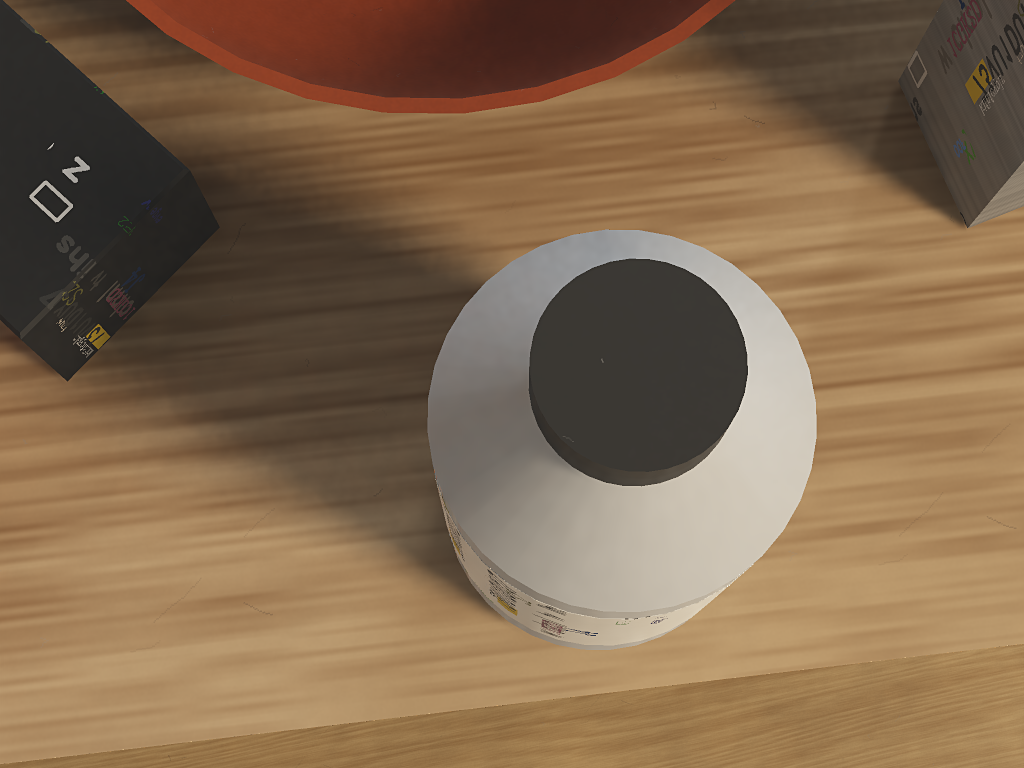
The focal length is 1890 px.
[request] Tell me the distance between the bottle seen at (x=617, y=435) and the spot at pixel (x=285, y=72). I need it in inches. Just the number.
[reply] 5.2
[request] I want to know how far the spot at pixel (x=938, y=387) is from the spot at pixel (x=557, y=379). I need it in inches. Just the number.
[reply] 6.0
[request] Distance from camera: which is greater, the spot at pixel (x=424, y=85) or the bottle seen at (x=617, y=435)?
[reply] spot at pixel (x=424, y=85)
[request] What's the camera's distance to the spot at pixel (x=62, y=572) (inches)? Just the number.
[reply] 15.0
